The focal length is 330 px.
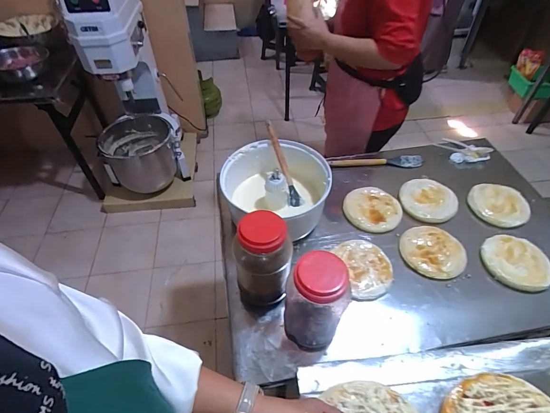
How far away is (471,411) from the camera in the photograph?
0.508 meters

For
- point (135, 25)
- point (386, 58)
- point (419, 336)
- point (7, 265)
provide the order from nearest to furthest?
1. point (7, 265)
2. point (419, 336)
3. point (386, 58)
4. point (135, 25)

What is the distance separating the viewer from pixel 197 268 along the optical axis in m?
1.722

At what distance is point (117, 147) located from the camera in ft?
6.608

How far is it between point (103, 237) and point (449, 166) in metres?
1.841

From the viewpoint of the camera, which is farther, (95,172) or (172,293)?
(95,172)

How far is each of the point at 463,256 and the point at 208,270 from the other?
1.218m

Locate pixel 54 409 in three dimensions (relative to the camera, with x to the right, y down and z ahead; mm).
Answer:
(-95, 87, 141)

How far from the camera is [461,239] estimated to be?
86.0 cm

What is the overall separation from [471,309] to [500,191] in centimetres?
41.6

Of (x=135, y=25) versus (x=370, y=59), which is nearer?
(x=370, y=59)

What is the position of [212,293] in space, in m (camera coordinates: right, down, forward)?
(-0.304, 0.425, 1.598)

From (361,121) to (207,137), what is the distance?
1.606 m

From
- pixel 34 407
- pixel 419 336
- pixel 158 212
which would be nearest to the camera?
pixel 34 407

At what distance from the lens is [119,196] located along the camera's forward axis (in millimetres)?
1999

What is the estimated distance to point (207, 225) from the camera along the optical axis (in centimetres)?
185.2

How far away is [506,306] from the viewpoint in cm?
74.3

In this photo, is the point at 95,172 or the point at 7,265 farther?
the point at 95,172

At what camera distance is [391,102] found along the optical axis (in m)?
1.147

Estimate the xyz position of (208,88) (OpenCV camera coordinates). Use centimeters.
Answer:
(-52.2, -92.5, 257.3)

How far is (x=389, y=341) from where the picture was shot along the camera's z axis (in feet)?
2.238

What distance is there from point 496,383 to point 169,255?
5.194ft

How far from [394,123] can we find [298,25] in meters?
0.496
